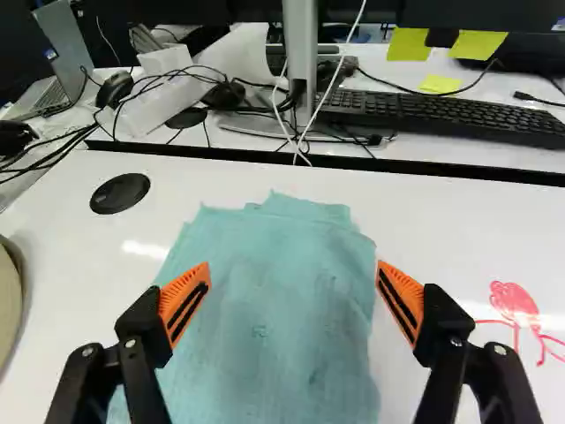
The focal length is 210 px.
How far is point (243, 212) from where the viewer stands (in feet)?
0.914

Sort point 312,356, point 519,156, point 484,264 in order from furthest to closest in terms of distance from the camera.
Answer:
point 519,156 → point 484,264 → point 312,356

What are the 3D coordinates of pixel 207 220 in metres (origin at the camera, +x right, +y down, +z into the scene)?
(-0.109, 0.000, 0.278)

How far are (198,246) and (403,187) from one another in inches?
11.36

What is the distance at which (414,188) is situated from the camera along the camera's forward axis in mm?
300

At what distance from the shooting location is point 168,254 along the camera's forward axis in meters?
0.255

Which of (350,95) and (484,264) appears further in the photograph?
(350,95)

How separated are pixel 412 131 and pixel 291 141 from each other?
8.45 inches

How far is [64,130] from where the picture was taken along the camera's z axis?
0.539 metres

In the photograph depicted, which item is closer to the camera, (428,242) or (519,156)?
(428,242)

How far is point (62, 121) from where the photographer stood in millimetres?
573

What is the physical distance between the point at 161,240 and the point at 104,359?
7.52 inches

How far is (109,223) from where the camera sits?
11.60 inches

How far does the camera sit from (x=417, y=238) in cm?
25.3

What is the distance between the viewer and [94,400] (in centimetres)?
8.9

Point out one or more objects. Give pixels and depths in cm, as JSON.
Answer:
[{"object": "green towel", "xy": [266, 309], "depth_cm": 19.6}, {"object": "red drawing", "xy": [514, 305], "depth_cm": 20.3}, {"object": "black keyboard", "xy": [441, 117], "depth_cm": 34.9}, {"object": "round black disc", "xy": [120, 193], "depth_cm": 32.7}]

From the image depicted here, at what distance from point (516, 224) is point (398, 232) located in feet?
0.491

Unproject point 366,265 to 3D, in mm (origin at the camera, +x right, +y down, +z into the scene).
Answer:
(82, 48, 226)
